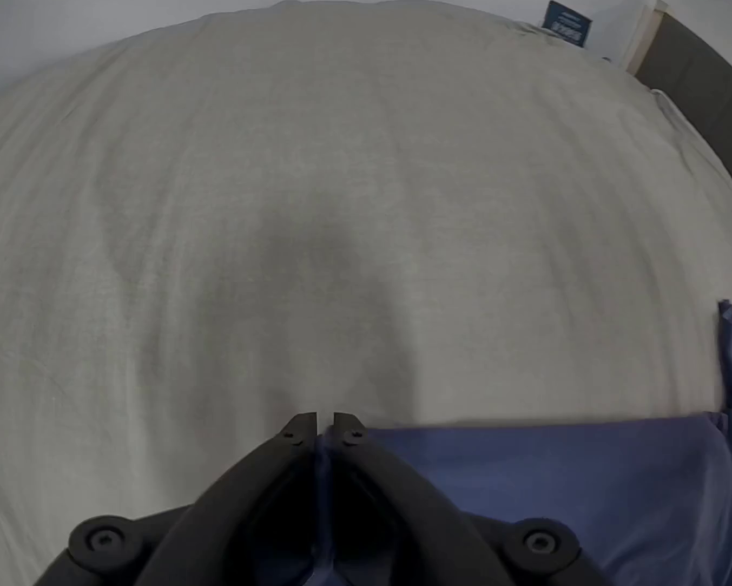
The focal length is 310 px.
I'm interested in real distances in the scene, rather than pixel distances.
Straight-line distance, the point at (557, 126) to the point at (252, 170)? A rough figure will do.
310mm.
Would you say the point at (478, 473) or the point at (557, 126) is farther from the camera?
The point at (557, 126).
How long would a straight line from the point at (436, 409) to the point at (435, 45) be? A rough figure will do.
439mm.
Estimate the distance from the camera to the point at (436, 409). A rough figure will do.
134mm.
